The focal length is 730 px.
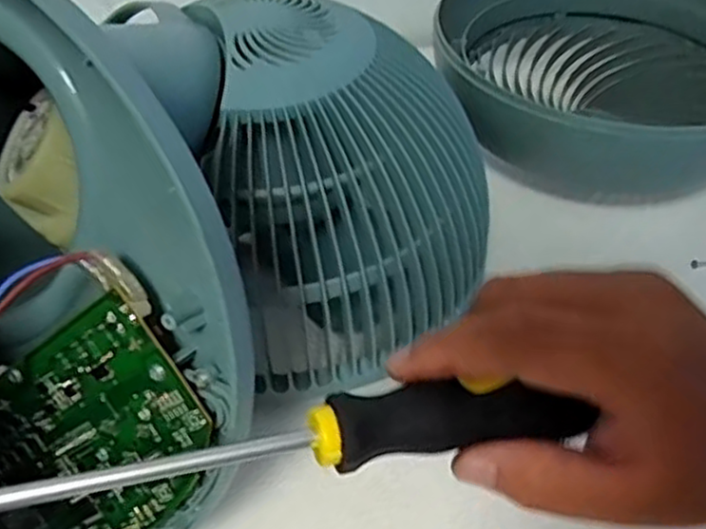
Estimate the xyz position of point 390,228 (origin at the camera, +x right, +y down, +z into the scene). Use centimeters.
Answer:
(2.2, -2.0, 41.5)

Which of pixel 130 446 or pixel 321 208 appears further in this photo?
pixel 321 208

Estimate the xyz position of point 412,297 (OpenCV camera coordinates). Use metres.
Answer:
(0.037, 0.021, 0.444)

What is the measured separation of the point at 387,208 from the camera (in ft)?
1.34

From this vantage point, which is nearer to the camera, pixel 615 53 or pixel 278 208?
pixel 278 208

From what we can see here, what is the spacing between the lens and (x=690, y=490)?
198 millimetres

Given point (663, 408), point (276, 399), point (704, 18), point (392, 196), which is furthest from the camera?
point (704, 18)

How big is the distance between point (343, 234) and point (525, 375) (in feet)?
0.73

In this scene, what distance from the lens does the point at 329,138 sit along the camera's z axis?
38.1 cm

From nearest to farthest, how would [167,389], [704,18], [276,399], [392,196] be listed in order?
[167,389] < [276,399] < [392,196] < [704,18]

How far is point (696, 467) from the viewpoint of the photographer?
7.63 inches

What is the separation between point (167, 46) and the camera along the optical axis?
14.18 inches

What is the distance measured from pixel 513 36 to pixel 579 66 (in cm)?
6.0

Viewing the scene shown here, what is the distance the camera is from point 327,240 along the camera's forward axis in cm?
40.0

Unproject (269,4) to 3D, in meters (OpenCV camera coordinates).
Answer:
(-0.041, -0.129, 0.380)

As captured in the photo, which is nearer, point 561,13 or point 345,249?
point 345,249

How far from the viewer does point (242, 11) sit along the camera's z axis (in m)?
0.37

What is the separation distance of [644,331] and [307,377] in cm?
21.3

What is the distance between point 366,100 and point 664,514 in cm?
25.5

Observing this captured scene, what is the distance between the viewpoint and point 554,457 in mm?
197

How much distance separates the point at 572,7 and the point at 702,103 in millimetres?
136

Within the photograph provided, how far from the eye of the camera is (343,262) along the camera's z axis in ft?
1.33

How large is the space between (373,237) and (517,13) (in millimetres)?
306
